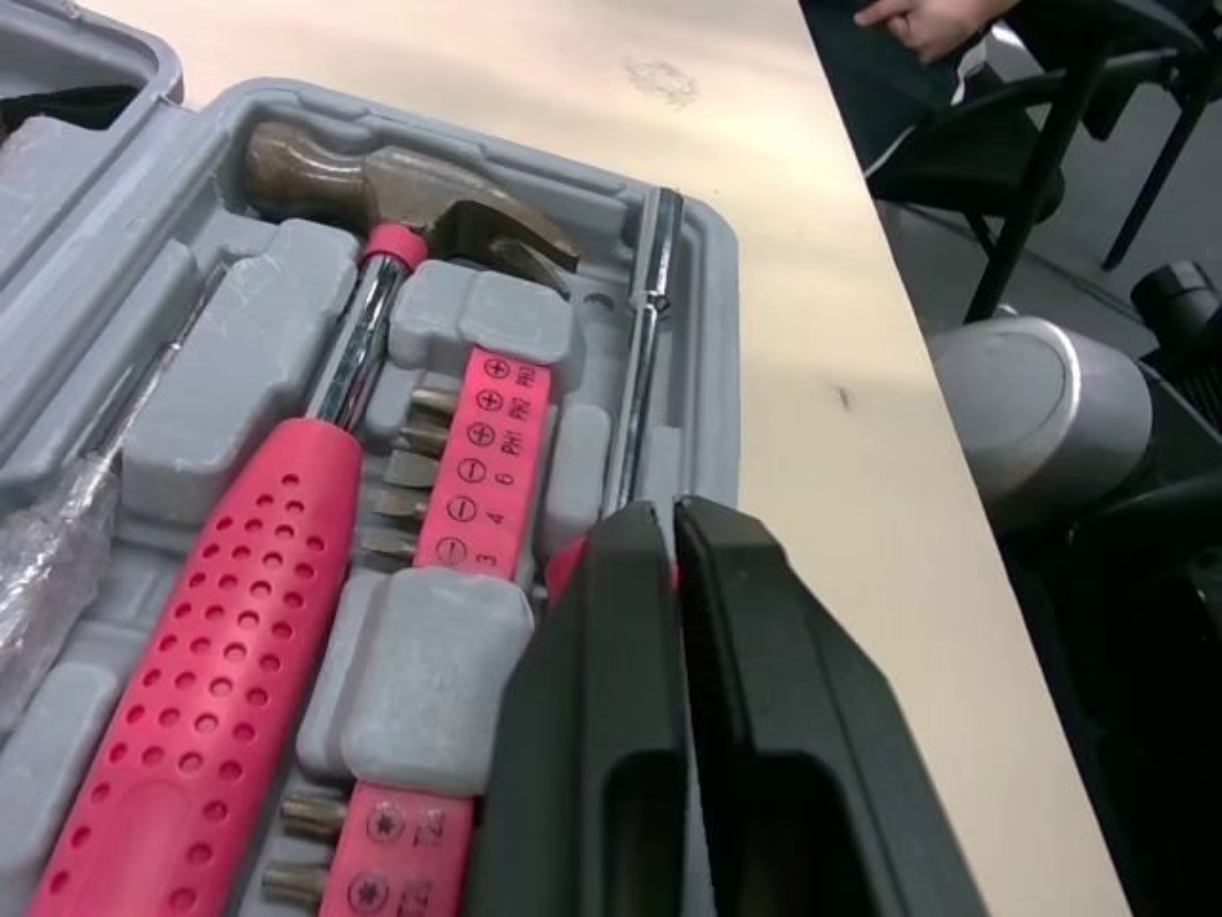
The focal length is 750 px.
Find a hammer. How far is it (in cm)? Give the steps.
Location: (461, 211)
Edge pixels: (246, 158), (572, 245)
Apparent size = √((572 − 246)² + (245 − 158)²) = 337 px
Physical size ≈ 7.1 cm
Distance = focal length × physical size / apparent size = 750 × 7.1 / 337 = 15.8 cm
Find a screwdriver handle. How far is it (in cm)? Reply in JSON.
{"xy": [163, 816], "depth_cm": 8.3}
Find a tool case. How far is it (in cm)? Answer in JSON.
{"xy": [128, 220], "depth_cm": 13.1}
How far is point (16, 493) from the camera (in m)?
0.103
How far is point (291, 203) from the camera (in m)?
0.159
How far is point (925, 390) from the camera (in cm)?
19.9
